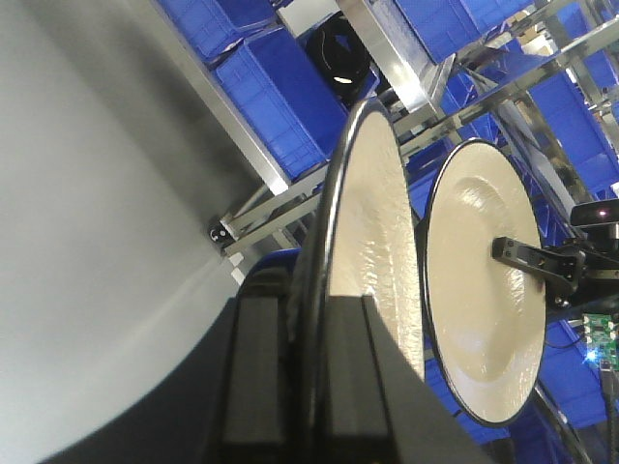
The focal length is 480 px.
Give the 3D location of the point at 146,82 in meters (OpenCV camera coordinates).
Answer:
(-0.554, -0.455, 1.711)

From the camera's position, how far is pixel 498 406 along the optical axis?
36.9cm

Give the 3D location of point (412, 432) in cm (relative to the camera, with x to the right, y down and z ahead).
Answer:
(1.6, 3.3, 7.0)

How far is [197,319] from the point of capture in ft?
4.834

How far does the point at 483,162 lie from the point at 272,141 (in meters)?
1.071

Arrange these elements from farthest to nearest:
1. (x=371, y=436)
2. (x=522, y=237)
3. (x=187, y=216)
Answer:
(x=187, y=216) → (x=522, y=237) → (x=371, y=436)

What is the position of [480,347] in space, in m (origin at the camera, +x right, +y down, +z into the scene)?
(0.146, 0.113, 0.394)

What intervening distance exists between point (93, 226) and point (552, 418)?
1.542 m

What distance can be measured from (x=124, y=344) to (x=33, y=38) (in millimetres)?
941

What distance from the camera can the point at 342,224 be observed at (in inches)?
7.89

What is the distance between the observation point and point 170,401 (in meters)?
0.075

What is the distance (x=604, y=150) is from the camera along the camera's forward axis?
1.492 m

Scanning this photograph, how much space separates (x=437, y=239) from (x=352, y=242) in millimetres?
172

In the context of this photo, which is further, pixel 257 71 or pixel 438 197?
pixel 257 71

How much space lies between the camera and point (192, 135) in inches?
70.52

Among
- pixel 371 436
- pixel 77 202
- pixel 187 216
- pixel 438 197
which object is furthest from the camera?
pixel 187 216

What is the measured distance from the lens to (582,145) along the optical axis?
1.507 metres

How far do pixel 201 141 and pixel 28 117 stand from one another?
62.7 centimetres

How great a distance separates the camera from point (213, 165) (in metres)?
1.813

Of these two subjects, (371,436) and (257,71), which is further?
(257,71)

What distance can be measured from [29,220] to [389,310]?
1.188 metres

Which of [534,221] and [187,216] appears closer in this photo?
[534,221]

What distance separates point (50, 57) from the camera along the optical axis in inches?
56.61
